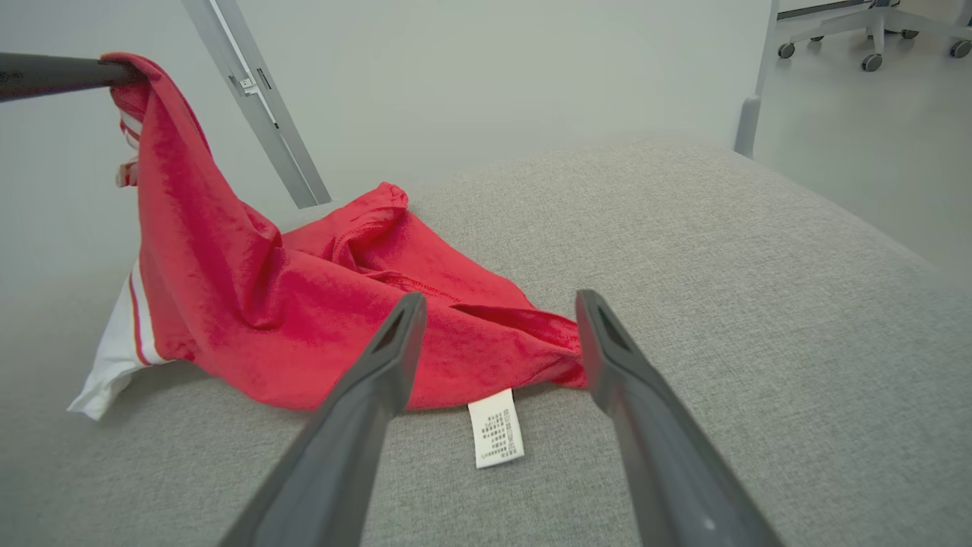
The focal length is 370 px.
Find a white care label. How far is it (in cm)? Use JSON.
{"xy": [497, 441], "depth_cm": 18.5}
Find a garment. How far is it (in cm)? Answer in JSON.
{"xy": [261, 302], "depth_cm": 23.9}
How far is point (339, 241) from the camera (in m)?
0.28
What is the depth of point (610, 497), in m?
0.16
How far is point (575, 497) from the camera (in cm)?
16.6
